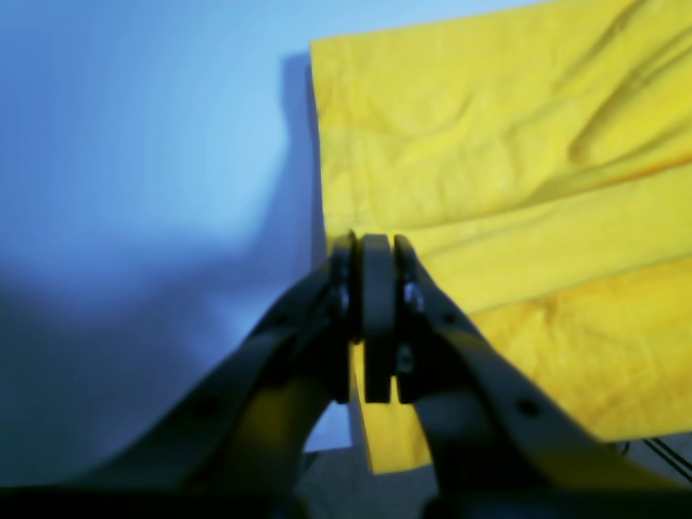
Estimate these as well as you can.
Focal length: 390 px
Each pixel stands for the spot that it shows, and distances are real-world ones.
What distance separates the point at column 326, row 175 from the point at column 604, row 87?
Answer: about 14.7 centimeters
Is the separation between the point at column 523, row 151 and the camera under 15 centimeters? Reply YES or NO.
Answer: NO
distance from camera to the point at column 467, row 59?
Answer: about 19.8 centimeters
Could you work out the distance between the point at column 523, row 151 and the point at column 445, row 127?
Answer: about 4.1 centimeters
What depth would a depth sensor at the camera report for the point at column 326, row 175?
Answer: about 20.1 centimeters
